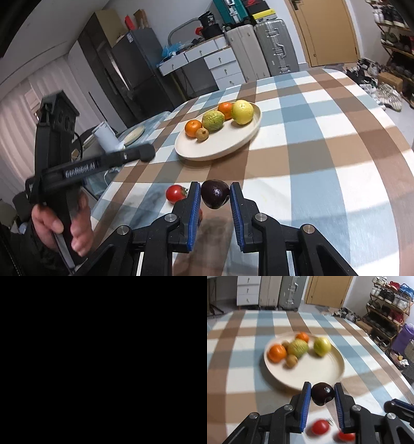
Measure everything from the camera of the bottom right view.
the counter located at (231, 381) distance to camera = 203 millimetres.
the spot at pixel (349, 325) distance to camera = 578 millimetres.
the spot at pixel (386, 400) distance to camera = 249 millimetres.
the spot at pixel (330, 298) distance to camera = 2266 millimetres.
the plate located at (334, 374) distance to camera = 277 millimetres.
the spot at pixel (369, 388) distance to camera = 274 millimetres.
